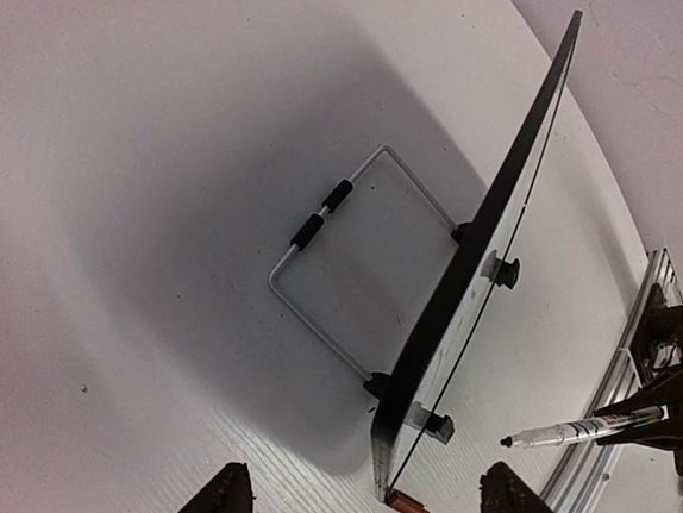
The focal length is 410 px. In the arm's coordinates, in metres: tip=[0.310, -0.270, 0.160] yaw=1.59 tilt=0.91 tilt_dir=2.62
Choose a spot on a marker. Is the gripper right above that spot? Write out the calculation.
Marker: pixel (566, 432)
Spot straight below the gripper: (228, 429)
Gap right in the picture ≈ 0.104 m
Gap up in the picture ≈ 0.002 m
Picture right, in the arm's axes = (cos(yaw), sin(yaw)) = (cos(1.59), sin(1.59)) = (-0.019, 1.000)
Picture up, in the arm's axes = (-sin(yaw), cos(yaw)) = (-1.000, -0.019)
Move = gap right × picture right + gap up × picture up = 0.104 × (-0.019, 1.000) + 0.002 × (-1.000, -0.019) = (-0.004, 0.104) m
Goal = tip + move = (0.310, -0.270) + (-0.004, 0.104) = (0.306, -0.166) m
Distance to move = √((-0.004)² + 0.104²) = 0.104 m
Lined up (within 0.02 m)? 0.104 ≥ 0.02, so no
